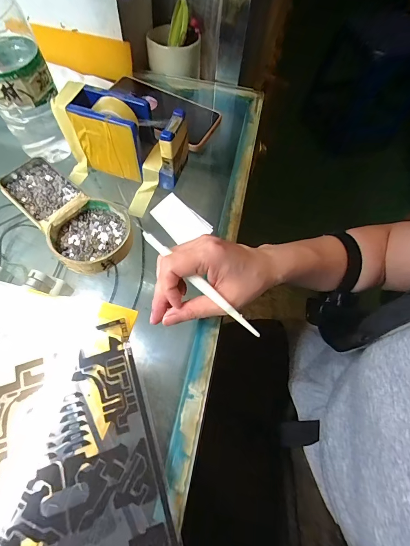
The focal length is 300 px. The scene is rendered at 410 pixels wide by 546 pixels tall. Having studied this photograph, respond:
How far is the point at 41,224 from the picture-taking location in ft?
1.033

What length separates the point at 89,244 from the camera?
322mm

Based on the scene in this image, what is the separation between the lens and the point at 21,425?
9.62 inches

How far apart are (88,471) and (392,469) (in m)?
0.223

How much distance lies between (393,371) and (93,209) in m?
0.333

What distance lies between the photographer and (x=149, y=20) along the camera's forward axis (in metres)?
0.460

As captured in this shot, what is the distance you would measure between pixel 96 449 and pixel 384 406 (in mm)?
231

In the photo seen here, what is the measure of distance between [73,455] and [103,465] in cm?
2.5

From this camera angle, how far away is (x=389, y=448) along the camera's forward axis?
8.89 inches

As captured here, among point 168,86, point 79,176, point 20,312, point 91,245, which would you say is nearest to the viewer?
point 20,312

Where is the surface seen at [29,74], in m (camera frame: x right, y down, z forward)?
(-0.169, -0.192, 0.285)

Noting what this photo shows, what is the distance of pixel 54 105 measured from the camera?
30.6 cm

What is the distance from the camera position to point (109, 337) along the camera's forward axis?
275 mm

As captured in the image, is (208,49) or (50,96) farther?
(208,49)

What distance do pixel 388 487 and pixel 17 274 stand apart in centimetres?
54.2

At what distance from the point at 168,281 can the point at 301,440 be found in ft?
0.944

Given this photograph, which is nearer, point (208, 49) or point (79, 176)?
point (79, 176)

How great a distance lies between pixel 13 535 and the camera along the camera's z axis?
0.217 meters

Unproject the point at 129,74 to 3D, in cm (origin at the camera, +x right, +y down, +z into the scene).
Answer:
(-11.3, -29.8, 44.3)

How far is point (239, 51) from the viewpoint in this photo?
0.467m

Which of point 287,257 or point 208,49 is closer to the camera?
point 287,257

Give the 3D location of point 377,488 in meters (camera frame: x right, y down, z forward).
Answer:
(0.126, 0.158, 0.225)

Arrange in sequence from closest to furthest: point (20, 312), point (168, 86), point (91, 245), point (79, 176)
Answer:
1. point (20, 312)
2. point (91, 245)
3. point (79, 176)
4. point (168, 86)
